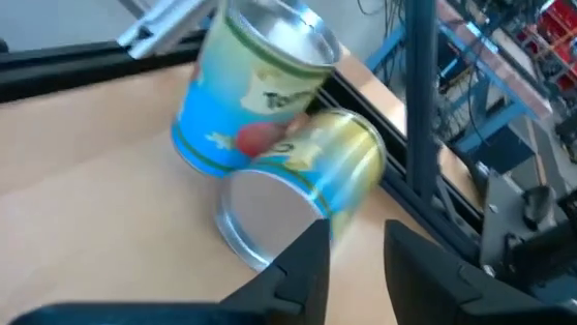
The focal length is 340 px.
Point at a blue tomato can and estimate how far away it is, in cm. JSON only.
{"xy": [271, 50], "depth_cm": 15.1}
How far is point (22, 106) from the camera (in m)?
0.172
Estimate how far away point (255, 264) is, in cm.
18.9
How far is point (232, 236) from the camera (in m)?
0.188
